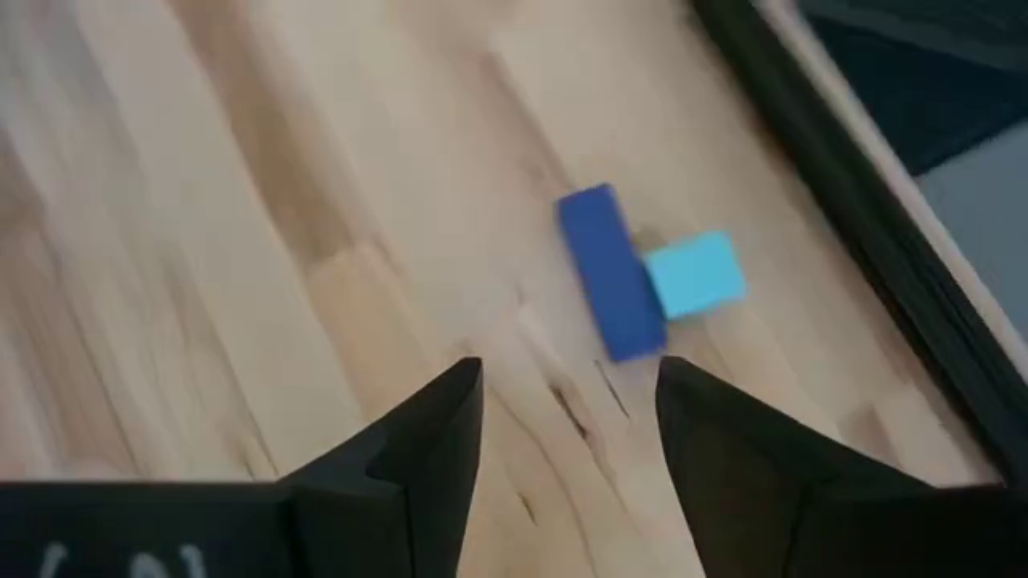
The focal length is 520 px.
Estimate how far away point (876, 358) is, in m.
0.234
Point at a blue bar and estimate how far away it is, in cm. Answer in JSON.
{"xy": [611, 272], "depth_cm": 23.0}
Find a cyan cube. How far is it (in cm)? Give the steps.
Pixel: (694, 273)
Opposite edges: (655, 289), (738, 258)
Apparent size = sqrt((738 - 655)^2 + (289 - 258)^2) = 89 px
Actual size ≈ 3.9 cm
Depth = focal length * actual size / apparent size = 520 * 3.9 / 89 = 22.8 cm
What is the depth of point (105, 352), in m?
0.238
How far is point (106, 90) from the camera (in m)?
0.260
